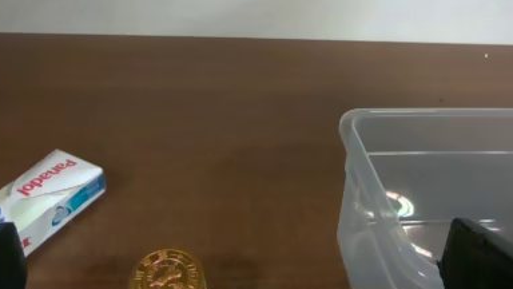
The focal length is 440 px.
need to line up on the gold-capped jar at column 167, row 288, how much each way
A rough figure will do. Reply in plain English. In the wrist camera view, aligning the jaws with the gold-capped jar at column 167, row 288 takes a move of 1 inch left and 5 inches down.
If the gripper were to line up with the toothpaste box at column 11, row 210, would it shift left or right? Reply in plain English. In the photo, the toothpaste box at column 11, row 210 is found to the left of the gripper.
To get my fingers lined up with the container at column 504, row 125, which way and how far do I move sideways? A rough figure will do. Reply in plain English. The TCP must translate sideways to align with the container at column 504, row 125, by 7 inches right.
How far forward must the end effector still travel before its fingertips draw even with the toothpaste box at column 11, row 210? A rough figure will do. Reply in plain English. Moving straight along its axis, the tool tip reaches the level of the toothpaste box at column 11, row 210 after 6 inches.
How far does the hand have to reach forward to get level with the gold-capped jar at column 167, row 288? A rough figure will do. Reply in plain English. The approach depth from the fingertips to the gold-capped jar at column 167, row 288 is about 3 inches.
